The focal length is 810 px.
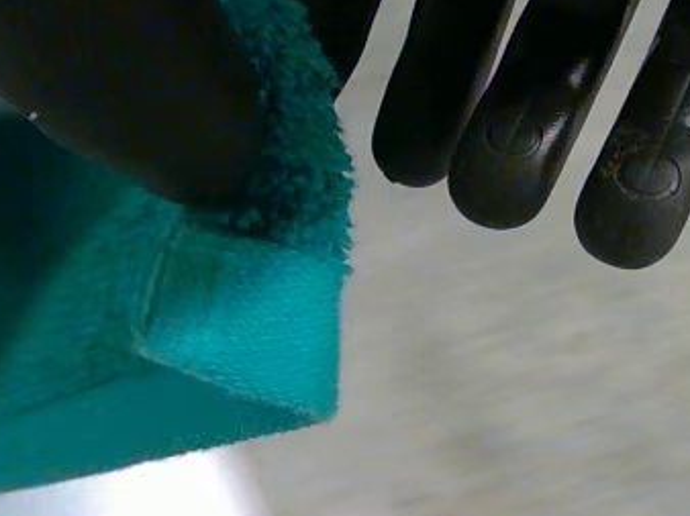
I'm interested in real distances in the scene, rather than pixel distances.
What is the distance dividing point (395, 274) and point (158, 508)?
0.209 metres

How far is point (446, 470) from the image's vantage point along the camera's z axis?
21.09 inches

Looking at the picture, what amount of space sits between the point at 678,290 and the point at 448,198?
0.161 meters

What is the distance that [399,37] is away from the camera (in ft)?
1.795

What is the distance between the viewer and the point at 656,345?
1.677 ft

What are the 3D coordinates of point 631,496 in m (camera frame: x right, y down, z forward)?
(0.186, 0.154, 0.512)

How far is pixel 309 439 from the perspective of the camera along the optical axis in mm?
554

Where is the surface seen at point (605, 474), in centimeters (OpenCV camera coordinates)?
(16.9, 14.1, 51.6)

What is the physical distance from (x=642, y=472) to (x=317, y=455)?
21.4 cm

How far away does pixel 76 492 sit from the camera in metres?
0.408

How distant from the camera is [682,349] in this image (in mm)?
508

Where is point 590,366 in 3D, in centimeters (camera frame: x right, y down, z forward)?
(16.1, 7.1, 51.9)

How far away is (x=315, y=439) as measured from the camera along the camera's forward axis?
55.4cm

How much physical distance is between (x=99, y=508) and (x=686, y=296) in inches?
14.67

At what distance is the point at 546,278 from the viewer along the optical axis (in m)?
0.526

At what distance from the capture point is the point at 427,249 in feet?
1.776
